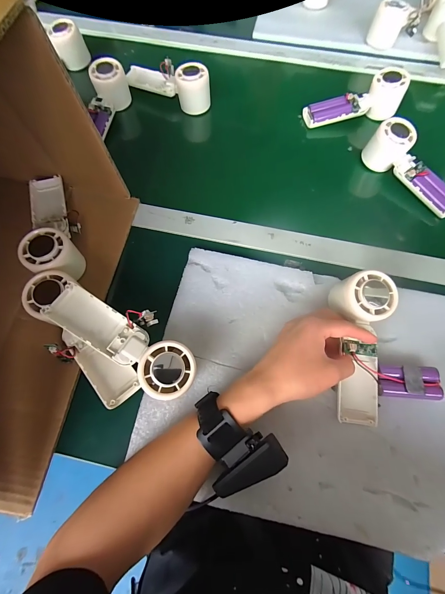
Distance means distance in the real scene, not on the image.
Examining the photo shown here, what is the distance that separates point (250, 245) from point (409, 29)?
0.581 metres

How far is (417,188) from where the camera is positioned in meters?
0.413

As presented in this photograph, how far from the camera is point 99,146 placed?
31.2 cm

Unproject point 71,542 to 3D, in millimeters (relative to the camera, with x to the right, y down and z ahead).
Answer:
(-121, 197, 219)

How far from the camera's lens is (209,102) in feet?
1.603

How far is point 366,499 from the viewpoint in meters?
0.275

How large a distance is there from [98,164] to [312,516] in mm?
456

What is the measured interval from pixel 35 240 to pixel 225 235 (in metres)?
0.236

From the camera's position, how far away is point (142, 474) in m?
0.243

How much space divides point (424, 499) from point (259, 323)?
0.242 metres

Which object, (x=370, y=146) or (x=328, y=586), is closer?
(x=328, y=586)

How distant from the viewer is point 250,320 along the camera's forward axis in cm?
34.3

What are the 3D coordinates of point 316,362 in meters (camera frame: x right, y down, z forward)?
(0.088, 0.062, 0.258)

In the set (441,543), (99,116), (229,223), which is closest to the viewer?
(441,543)

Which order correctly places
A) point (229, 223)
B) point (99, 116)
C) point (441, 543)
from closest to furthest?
1. point (441, 543)
2. point (229, 223)
3. point (99, 116)

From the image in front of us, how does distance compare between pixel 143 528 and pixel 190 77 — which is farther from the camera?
pixel 190 77

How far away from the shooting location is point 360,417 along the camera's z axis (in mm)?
302

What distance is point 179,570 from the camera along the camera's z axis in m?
0.353

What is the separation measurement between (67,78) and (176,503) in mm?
394

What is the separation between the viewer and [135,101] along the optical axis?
51.7cm

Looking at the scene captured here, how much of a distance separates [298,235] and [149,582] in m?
0.529

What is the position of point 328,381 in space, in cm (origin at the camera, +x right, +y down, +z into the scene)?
(9.9, 7.9, 25.6)
